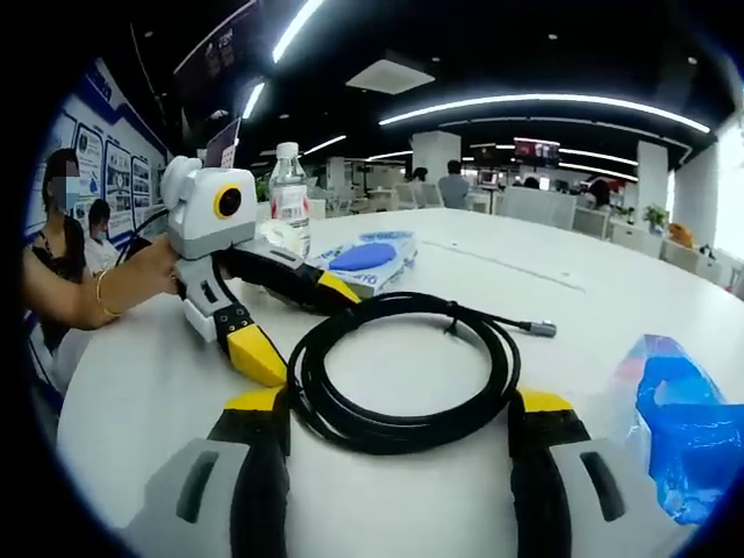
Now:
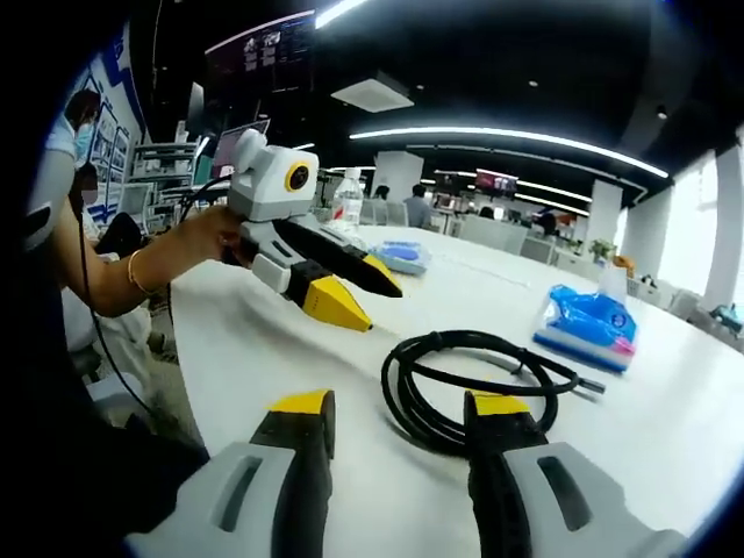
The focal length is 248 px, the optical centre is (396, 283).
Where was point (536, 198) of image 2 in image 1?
[581, 165]
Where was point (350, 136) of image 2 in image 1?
[380, 122]
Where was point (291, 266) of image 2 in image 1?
moved
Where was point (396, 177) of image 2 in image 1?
[435, 157]
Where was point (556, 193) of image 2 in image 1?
[601, 158]
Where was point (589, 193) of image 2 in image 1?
[635, 156]
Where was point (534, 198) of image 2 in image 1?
[579, 166]
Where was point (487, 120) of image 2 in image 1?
[516, 86]
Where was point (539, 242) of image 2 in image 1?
[592, 212]
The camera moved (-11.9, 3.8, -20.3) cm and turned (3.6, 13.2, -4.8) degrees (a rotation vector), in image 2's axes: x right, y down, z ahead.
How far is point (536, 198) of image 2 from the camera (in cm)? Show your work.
In image 1: (581, 165)
Lens distortion: too large to triangulate
Depth ≈ 473.6 cm
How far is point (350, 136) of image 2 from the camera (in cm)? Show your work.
In image 1: (380, 122)
Lens distortion: too large to triangulate
Depth ≈ 475.4 cm
